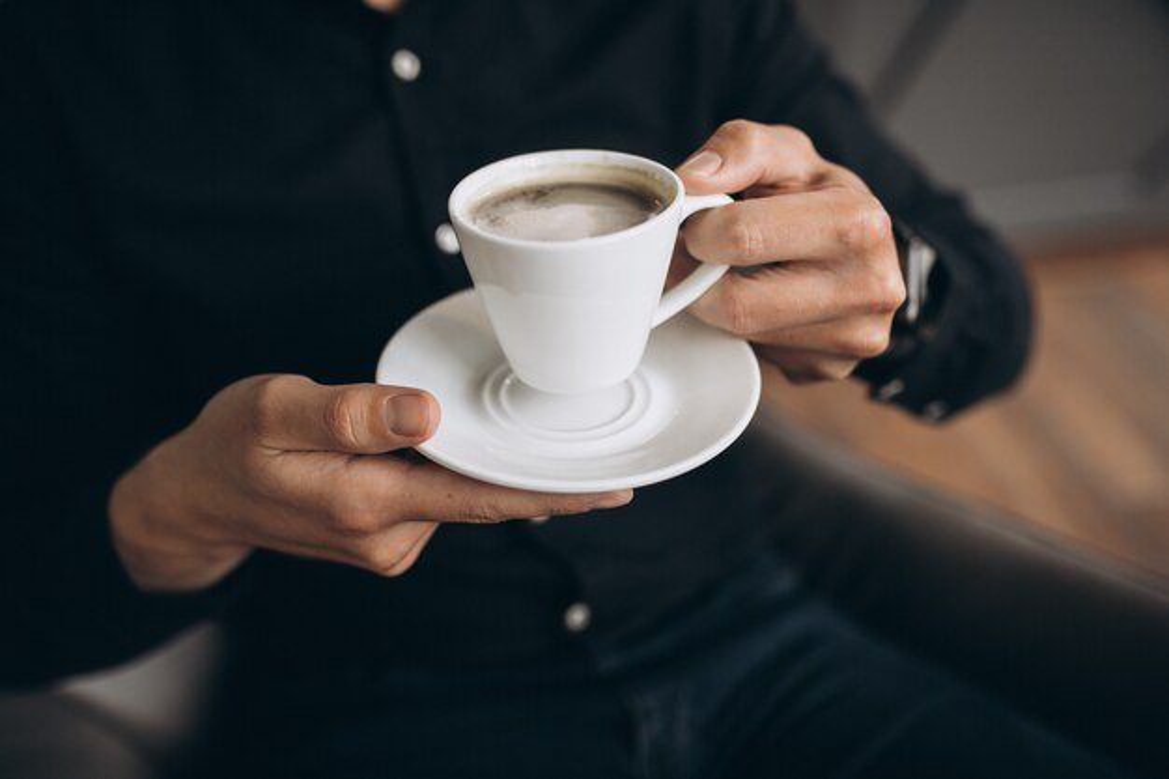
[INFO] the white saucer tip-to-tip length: 0.144 metres.
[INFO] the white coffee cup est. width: 0.087 metres.
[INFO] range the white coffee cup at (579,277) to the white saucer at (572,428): 0.069 metres.
